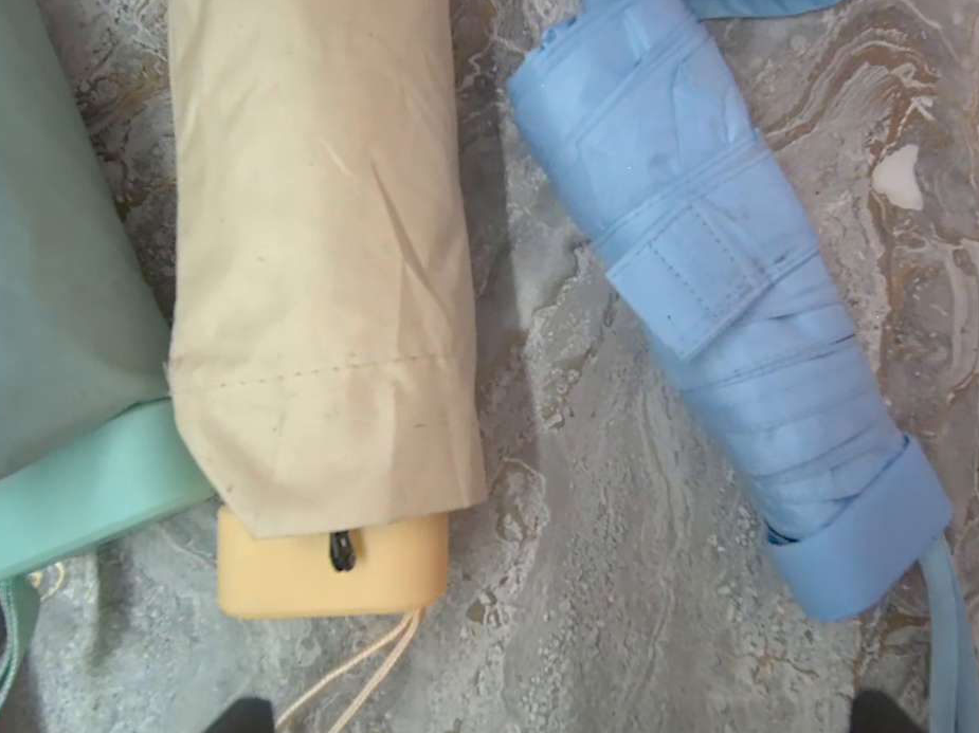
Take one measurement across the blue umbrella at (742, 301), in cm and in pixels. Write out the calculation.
Physical span ≈ 22.2 cm
Opposite edges: (577, 18), (978, 705)
Apparent span = √((978 - 577)² + (705 - 18)²) = 795 px
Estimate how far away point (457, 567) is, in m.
0.199
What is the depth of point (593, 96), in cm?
17.9
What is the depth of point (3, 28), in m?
0.167
